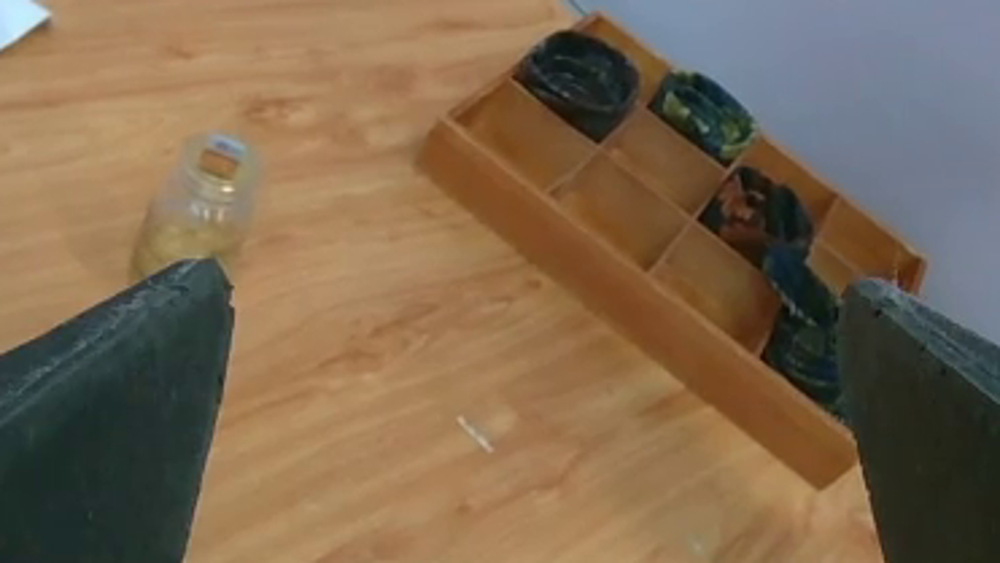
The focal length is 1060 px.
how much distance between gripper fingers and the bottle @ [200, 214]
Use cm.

39.7

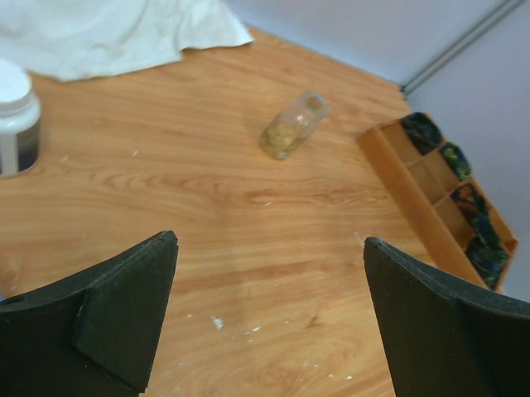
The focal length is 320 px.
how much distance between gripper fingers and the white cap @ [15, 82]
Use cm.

20.7

